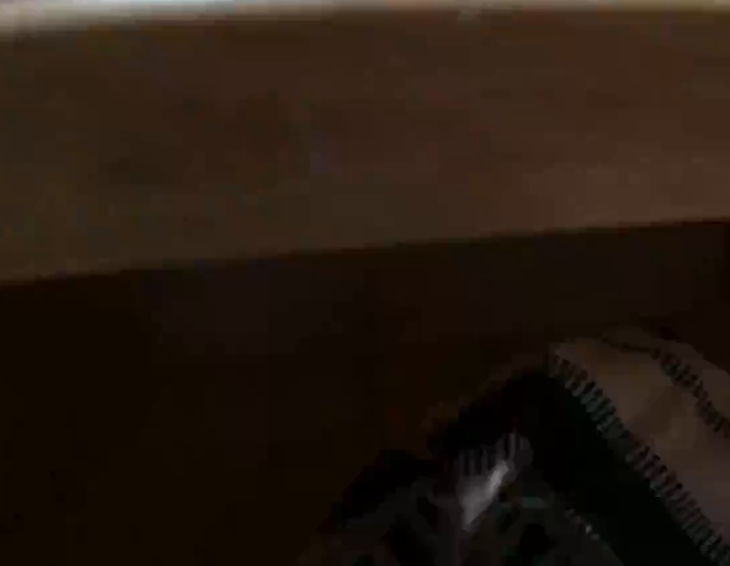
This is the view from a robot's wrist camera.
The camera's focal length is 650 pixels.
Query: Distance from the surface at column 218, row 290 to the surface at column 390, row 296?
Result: about 8.7cm
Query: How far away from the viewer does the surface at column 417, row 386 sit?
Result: about 33.4cm
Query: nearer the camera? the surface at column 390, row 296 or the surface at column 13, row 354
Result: the surface at column 13, row 354
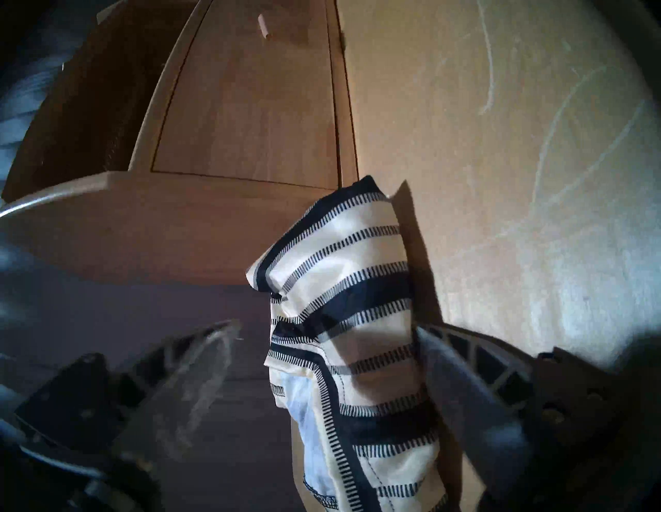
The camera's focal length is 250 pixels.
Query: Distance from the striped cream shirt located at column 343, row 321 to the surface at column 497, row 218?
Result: about 7.7cm
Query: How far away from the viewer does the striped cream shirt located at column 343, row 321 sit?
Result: about 11.6cm
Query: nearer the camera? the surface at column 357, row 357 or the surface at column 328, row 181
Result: the surface at column 357, row 357
